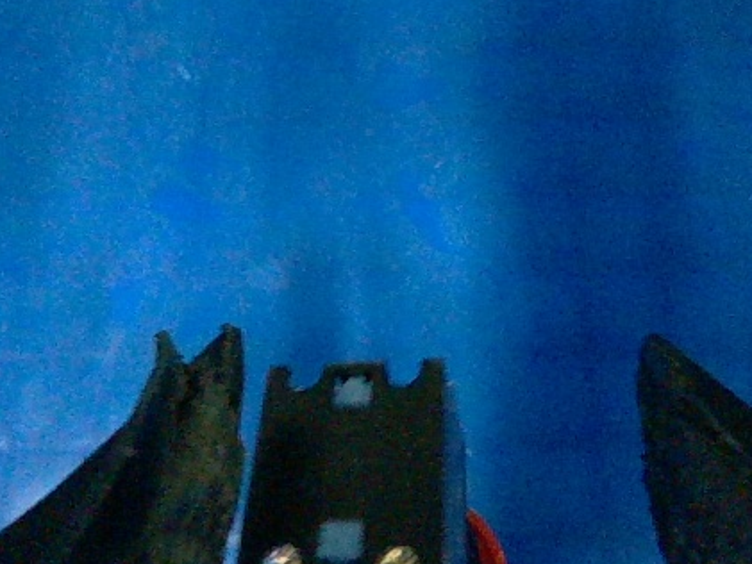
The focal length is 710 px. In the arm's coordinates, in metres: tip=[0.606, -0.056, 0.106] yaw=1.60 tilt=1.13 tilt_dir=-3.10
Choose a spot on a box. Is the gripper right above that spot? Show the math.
Box: at (349, 24)
Spot straight below the gripper: (434, 382)
Offset right in the picture: about -0.023 m
Offset up in the picture: about 0.152 m
Picture right, in the arm's axes = (cos(yaw), sin(yaw)) = (cos(1.60), sin(1.60)) = (-0.029, 1.000)
Picture up, in the arm's axes = (-sin(yaw), cos(yaw)) = (-1.000, -0.029)
Move = offset right * picture right + offset up * picture up = -0.023 * (-0.029, 1.000) + 0.152 * (-1.000, -0.029) = (-0.151, -0.027) m
Target = tip + move = (0.606, -0.056) + (-0.151, -0.027) = (0.455, -0.083) m
Distance to move = sqrt((-0.151)^2 + (-0.027)^2) = 0.153 m
Lined up (within 0.02 m)? 0.153 >= 0.02, so no
